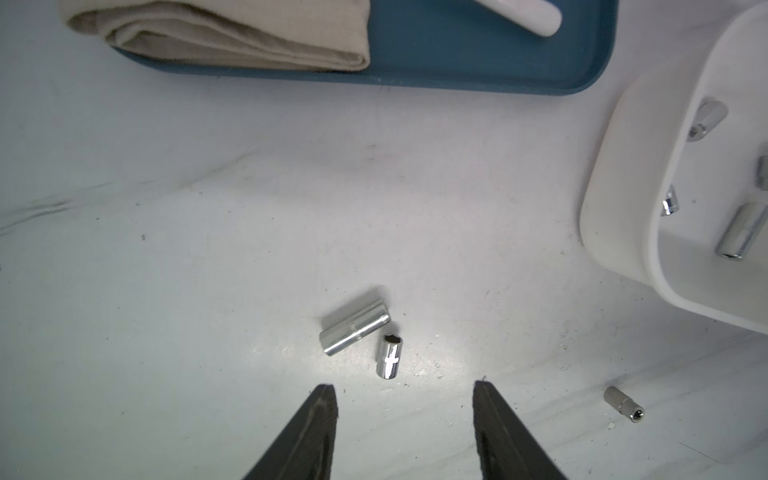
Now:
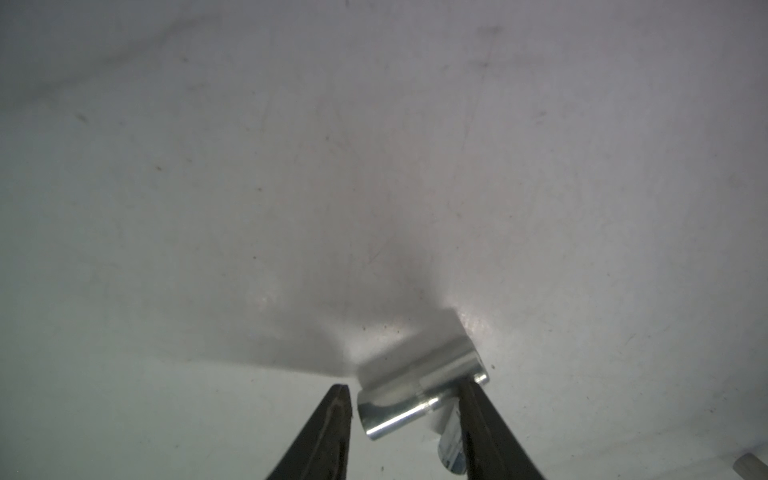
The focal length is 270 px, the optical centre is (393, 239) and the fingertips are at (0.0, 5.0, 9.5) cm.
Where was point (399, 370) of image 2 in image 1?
[343, 318]
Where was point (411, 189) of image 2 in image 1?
[344, 215]
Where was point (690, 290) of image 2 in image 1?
[513, 261]
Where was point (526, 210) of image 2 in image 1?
[404, 222]
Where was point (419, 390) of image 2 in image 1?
[353, 327]
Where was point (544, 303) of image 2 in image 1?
[425, 272]
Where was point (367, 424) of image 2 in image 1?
[325, 347]
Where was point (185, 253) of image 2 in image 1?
[237, 251]
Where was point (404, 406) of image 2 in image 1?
[346, 336]
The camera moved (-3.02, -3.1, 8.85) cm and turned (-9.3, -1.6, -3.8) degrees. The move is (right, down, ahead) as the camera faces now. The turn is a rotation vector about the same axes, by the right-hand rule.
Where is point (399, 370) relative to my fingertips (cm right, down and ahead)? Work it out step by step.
Match in image 1: (343, 318)
Lens distortion: small
Corrected for the turn = (343, 318) rotated by (9.3, 1.6, 3.8) degrees = (349, 269)
Disparity in y = 269 - 370 = -101 px
Pixels from centre = 269 - 239 = 30 px
Depth = (focal length * move down - pixels from centre * move ahead) / disparity = (270 * (-3.1) - 30 * 8.85) / (-101) = (-837 - 265.5) / (-101) = -1102.5 / (-101) = 10.9 cm
Right of the camera: about 0.3 cm
Down from the camera: about 4.9 cm
From the fingertips = (right, down, depth) - fingertips = (0.3, 4.9, 10.9) - (0.0, 5.0, 9.5) = (0.3, -0.1, 1.4) cm
Between the fingers? maybe
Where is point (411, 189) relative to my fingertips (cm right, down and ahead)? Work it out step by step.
Match in image 1: (344, 215)
Lens distortion: small
Corrected for the turn = (344, 215) rotated by (9.3, 1.6, 3.8) degrees = (354, 167)
Disparity in x = 354 - 411 = -57 px
Pixels from centre = 354 - 393 = -39 px
Depth = (focal length * move right - pixels from centre * move ahead) / disparity = (270 * (-3.02) - (-39) * 8.85) / (-57) = (-815.4 - (-345.15)) / (-57) = -470.25 / (-57) = 8.2 cm
Right of the camera = (x - centre x) * depth / focal length = (411 - 393) * 8.2 / 270 = 0.5 cm
Down from the camera = (y - centre y) * depth / focal length = (189 - 239) * 8.2 / 270 = -1.5 cm
From the fingertips = (right, down, depth) - fingertips = (0.5, -1.5, 8.2) - (0.0, 5.0, 9.5) = (0.5, -6.5, -1.3) cm
Between the fingers? no
